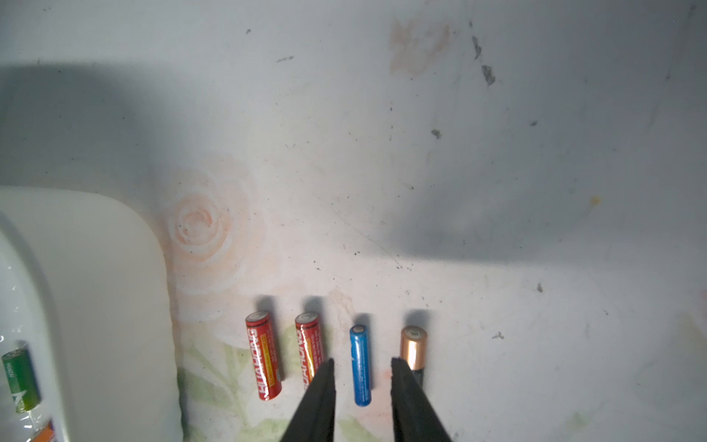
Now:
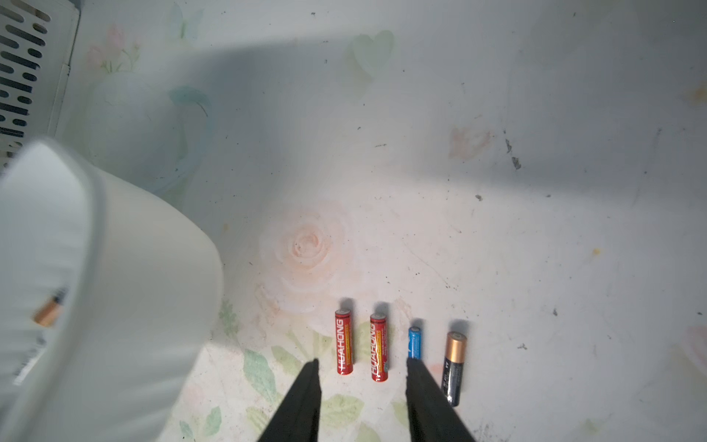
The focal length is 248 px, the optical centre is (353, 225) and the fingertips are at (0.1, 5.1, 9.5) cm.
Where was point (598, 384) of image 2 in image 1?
[589, 371]
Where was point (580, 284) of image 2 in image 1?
[572, 247]
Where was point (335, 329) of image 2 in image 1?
[249, 342]
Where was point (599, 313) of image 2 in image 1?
[594, 283]
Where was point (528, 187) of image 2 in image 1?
[506, 112]
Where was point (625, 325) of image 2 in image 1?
[626, 296]
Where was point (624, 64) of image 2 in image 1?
out of view
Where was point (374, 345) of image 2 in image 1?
[304, 357]
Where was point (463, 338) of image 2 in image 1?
[422, 335]
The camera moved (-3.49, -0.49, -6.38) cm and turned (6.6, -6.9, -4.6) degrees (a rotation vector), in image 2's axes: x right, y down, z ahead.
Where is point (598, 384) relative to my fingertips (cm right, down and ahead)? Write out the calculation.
In image 1: (589, 371)
Lens distortion: small
Without the rotation = (589, 371) rotated by (-6.6, 6.9, 4.6) degrees = (664, 463)
Shift in y = 463 - 384 = 79 px
Pixels from centre = 463 - 225 = 238 px
Depth = (focal length × move down - pixels from centre × move ahead) / shift = (248 × (-0.49) - 238 × (-6.38)) / 79 = (-121.52 - (-1518.44)) / 79 = 1396.92 / 79 = 17.7 cm
Right of the camera ≈ 17.5 cm
Down from the camera ≈ 10.6 cm
From the fingertips = (right, down, depth) - fingertips = (17.5, 10.6, 17.7) - (0.1, 5.1, 9.5) = (17.4, 5.5, 8.2) cm
If I closed now, would that point be between the fingertips? no
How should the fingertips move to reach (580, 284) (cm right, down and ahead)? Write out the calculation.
In image 1: (572, 247)
Lens distortion: small
Without the rotation = (572, 247) rotated by (-6.6, 6.9, 4.6) degrees = (634, 303)
Shift in x = 634 - 580 = 54 px
Pixels from centre = 634 - 353 = 281 px
Depth = (focal length × move right - pixels from centre × move ahead) / shift = (248 × (-3.49) - 281 × (-6.38)) / 54 = (-865.52 - (-1792.78)) / 54 = 927.26 / 54 = 17.2 cm
Right of the camera ≈ 15.8 cm
Down from the camera ≈ 3.7 cm
From the fingertips = (right, down, depth) - fingertips = (15.8, 3.7, 17.2) - (0.1, 5.1, 9.5) = (15.7, -1.4, 7.7) cm
If I closed now, would that point be between the fingertips? no
